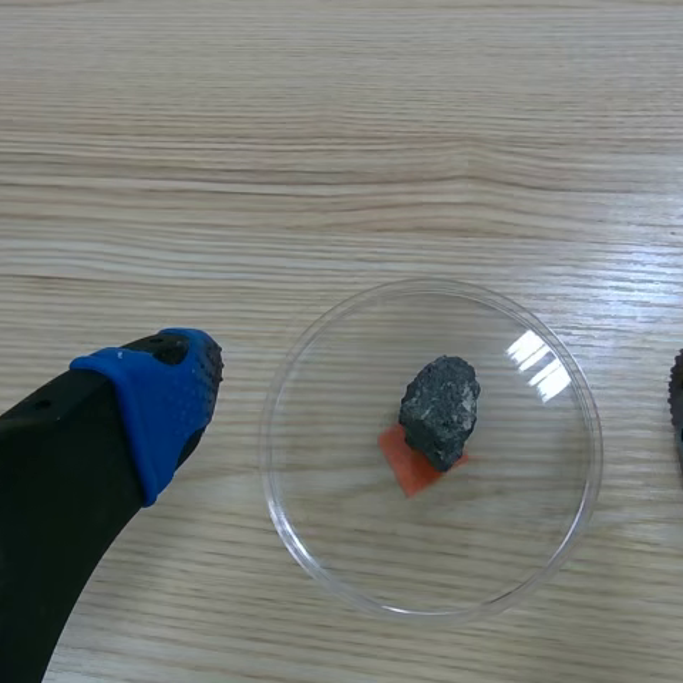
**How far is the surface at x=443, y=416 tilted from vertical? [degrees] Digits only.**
63

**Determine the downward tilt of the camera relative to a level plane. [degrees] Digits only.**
73

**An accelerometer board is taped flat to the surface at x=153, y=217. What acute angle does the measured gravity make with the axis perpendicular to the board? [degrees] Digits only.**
0

